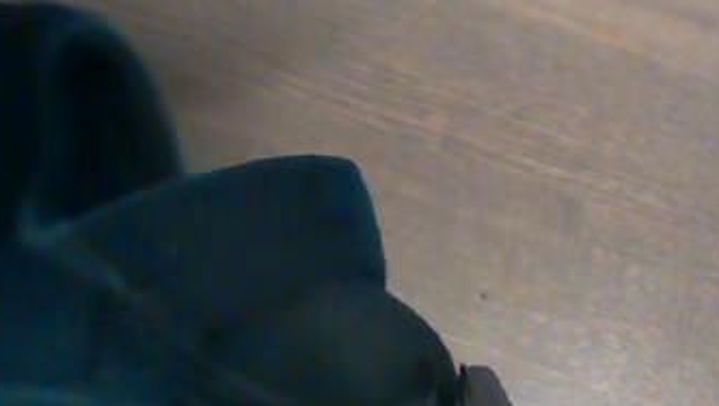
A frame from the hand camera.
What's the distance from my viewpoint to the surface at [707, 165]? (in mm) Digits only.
411
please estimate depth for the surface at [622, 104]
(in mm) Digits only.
418
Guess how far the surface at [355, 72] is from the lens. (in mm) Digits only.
415
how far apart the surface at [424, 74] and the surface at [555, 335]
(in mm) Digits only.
169
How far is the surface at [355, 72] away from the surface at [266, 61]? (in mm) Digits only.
52
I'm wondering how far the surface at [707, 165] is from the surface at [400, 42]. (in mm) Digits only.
205
